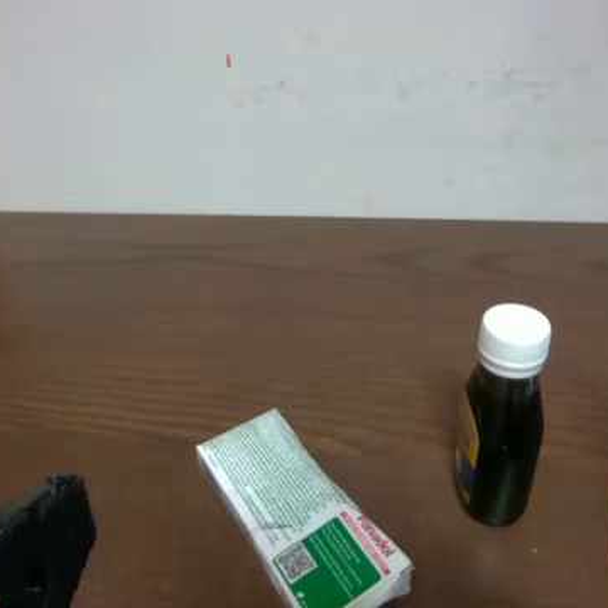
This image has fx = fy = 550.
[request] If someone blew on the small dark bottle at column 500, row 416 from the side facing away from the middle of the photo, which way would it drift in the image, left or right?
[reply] left
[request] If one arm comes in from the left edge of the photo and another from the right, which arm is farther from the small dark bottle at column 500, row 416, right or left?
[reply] left
